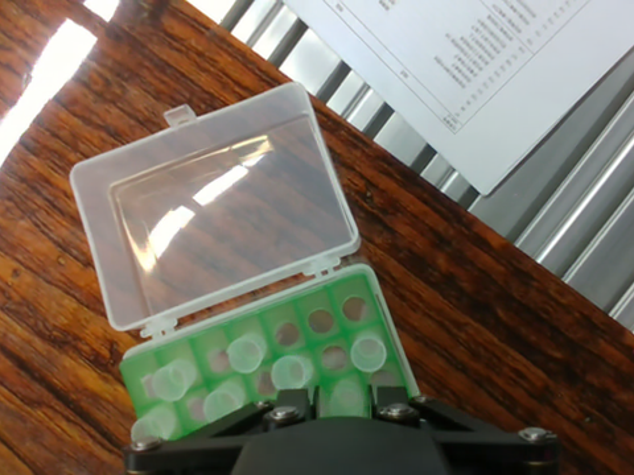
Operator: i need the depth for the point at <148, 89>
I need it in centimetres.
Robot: 41.2 cm
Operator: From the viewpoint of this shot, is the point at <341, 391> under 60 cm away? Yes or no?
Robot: Yes
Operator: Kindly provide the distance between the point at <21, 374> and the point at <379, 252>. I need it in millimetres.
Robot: 261 mm
